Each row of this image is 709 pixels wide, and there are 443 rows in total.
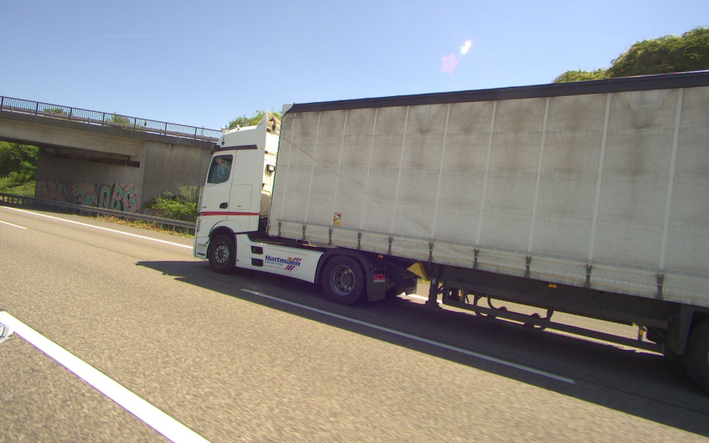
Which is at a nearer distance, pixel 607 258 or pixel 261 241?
pixel 607 258

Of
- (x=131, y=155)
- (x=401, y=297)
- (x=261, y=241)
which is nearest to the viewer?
(x=401, y=297)

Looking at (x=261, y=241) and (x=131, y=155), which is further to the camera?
(x=131, y=155)

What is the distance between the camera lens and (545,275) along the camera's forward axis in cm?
549

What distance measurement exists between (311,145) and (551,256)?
5081mm

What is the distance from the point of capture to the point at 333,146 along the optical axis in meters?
7.66

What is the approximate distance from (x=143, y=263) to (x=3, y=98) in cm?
2872

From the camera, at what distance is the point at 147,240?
1581 centimetres

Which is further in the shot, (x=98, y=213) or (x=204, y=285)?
(x=98, y=213)

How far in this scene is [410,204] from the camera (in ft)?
21.9

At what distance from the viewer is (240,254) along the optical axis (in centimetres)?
891

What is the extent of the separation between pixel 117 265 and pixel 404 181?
698 centimetres

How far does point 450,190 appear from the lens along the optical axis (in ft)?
20.7

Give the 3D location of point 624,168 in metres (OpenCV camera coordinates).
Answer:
(3.74, -0.85, 5.08)

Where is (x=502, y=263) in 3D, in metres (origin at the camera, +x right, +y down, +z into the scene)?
(2.32, 0.48, 5.80)

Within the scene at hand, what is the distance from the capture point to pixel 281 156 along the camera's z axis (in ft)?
27.6

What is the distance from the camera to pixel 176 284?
734 centimetres

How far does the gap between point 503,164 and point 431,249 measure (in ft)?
5.88

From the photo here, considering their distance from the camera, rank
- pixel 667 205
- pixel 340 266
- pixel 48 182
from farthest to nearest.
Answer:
pixel 48 182 → pixel 340 266 → pixel 667 205

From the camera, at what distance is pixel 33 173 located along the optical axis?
150 ft

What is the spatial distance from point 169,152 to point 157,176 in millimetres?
2044

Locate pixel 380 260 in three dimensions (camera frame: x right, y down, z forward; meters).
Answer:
(0.45, 0.52, 6.92)

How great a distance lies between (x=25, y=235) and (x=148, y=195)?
1780 centimetres
